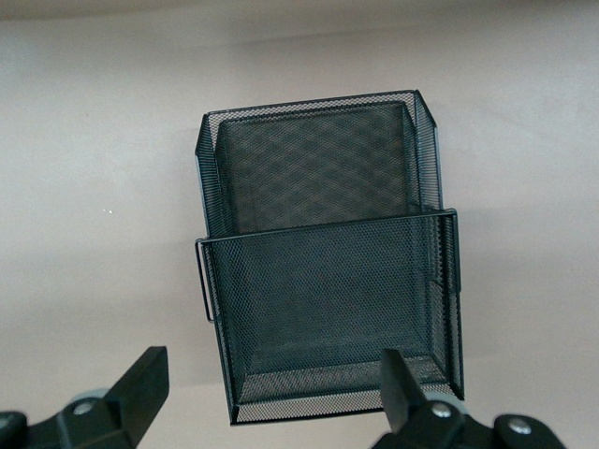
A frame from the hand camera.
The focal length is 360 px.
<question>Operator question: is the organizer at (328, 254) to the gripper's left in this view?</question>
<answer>No</answer>
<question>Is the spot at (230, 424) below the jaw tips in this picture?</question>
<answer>Yes.</answer>
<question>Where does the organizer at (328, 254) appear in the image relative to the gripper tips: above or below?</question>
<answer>The organizer at (328, 254) appears above the gripper tips in the image.</answer>
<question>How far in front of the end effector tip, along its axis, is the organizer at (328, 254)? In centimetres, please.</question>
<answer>32 centimetres from the fingertips.</answer>
